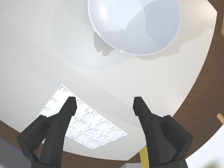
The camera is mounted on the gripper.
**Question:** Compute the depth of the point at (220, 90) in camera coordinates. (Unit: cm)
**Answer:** Approx. 113.7 centimeters.

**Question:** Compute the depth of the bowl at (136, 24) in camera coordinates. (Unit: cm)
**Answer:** Approx. 18.9 centimeters.

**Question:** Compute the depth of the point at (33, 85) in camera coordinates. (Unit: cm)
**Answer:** Approx. 25.2 centimeters.

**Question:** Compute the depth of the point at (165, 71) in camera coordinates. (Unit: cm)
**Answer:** Approx. 24.7 centimeters.

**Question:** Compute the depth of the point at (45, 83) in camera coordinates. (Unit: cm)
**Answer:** Approx. 25.0 centimeters.

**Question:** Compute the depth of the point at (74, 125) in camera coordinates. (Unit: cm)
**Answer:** Approx. 33.2 centimeters.

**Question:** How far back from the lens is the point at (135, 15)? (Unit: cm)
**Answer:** Approx. 18.0 centimeters.

